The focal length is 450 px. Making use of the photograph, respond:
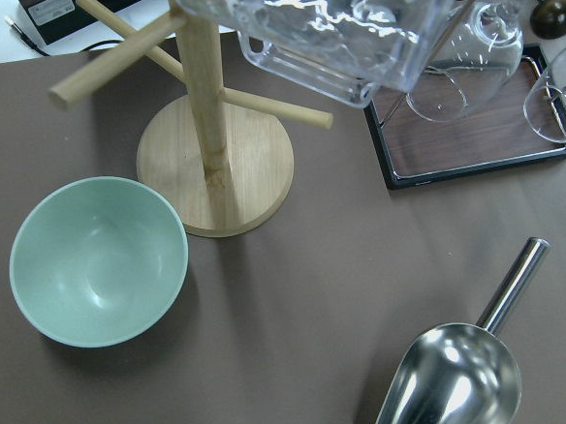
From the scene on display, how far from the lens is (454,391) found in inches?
14.61

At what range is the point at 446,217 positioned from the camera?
1.444 ft

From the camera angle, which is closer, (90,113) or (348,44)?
(348,44)

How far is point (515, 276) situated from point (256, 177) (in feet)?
0.79

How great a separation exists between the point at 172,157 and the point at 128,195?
0.07 metres

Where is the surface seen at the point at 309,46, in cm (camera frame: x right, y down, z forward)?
(1.1, -6.6, 18.0)

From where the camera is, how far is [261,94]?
0.46 m

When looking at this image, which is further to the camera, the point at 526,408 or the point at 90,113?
the point at 90,113

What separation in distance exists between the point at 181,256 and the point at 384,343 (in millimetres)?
194

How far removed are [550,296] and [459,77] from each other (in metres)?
0.23

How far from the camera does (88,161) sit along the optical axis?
0.42 meters

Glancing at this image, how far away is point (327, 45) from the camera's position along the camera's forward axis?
176 millimetres

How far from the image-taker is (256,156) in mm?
430

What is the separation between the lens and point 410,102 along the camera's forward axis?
1.343ft

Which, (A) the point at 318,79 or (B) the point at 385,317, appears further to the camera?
(B) the point at 385,317

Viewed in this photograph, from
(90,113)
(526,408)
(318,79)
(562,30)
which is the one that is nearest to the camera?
(318,79)

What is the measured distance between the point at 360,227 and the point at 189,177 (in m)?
0.17

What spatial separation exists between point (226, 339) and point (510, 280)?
9.66 inches

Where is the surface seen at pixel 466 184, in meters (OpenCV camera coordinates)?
(0.184, -0.028, 0.453)

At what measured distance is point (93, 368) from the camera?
0.37 meters

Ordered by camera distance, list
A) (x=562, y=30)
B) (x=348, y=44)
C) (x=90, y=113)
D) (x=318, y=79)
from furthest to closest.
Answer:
(x=90, y=113) > (x=562, y=30) > (x=318, y=79) > (x=348, y=44)

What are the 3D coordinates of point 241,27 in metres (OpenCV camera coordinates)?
(-0.018, -0.079, 0.192)

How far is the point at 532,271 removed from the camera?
0.38m
